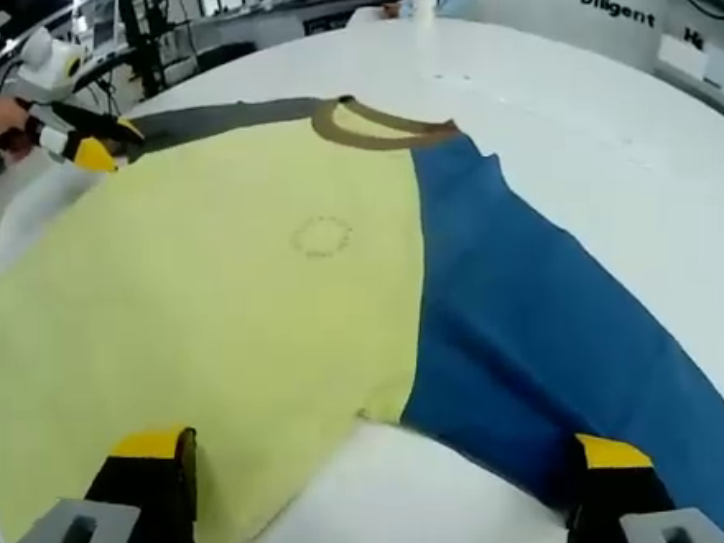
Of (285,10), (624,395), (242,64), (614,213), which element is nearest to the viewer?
(624,395)

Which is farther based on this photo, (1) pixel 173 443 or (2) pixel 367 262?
(2) pixel 367 262

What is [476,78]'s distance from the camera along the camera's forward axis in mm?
373

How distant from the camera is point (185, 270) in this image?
0.185 m

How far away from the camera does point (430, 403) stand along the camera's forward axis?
0.402ft

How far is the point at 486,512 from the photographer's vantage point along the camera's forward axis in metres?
0.095

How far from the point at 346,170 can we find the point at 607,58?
2.649 ft

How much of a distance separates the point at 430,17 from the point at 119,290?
3.041 feet

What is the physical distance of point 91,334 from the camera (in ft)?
0.526

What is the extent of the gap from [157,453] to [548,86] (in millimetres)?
507

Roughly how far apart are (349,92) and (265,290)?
279 millimetres

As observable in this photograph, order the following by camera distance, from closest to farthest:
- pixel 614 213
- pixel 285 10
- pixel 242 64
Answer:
pixel 614 213 < pixel 242 64 < pixel 285 10

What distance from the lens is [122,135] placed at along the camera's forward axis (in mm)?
308

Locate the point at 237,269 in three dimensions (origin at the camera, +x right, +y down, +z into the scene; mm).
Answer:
(-67, -1, 181)

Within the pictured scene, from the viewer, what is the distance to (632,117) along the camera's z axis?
307mm

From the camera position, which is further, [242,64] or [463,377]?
[242,64]

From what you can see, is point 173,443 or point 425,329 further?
point 425,329

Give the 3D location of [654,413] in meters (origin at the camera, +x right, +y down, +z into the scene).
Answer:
(0.124, 0.060, 0.100)

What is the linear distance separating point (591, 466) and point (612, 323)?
0.089 meters

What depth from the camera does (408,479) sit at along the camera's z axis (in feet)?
0.351

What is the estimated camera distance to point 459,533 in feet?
0.298

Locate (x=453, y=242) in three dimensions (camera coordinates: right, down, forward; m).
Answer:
(0.047, -0.015, 0.175)

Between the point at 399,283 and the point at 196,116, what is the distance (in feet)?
1.195
